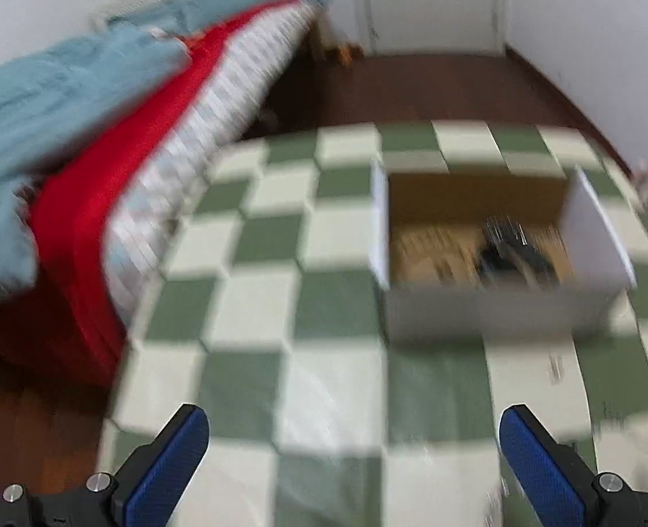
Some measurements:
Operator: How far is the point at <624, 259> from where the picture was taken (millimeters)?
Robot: It's about 179 mm away.
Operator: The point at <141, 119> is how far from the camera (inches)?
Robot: About 22.3 in.
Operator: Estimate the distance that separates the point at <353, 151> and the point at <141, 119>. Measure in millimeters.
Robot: 429 mm or so.
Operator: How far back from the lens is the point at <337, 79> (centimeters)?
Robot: About 175.2 cm from the camera.
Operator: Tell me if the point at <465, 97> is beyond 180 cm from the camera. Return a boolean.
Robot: false
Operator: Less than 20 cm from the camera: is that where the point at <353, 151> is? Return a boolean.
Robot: false
